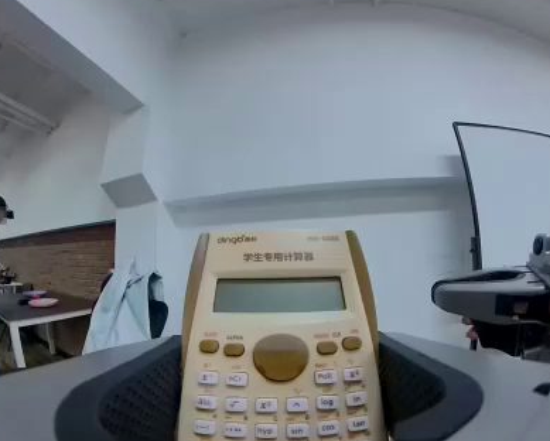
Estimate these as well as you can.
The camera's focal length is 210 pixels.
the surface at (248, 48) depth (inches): 55.1
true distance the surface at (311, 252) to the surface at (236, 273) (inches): 1.6
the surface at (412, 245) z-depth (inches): 42.5
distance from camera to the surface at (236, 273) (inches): 4.1
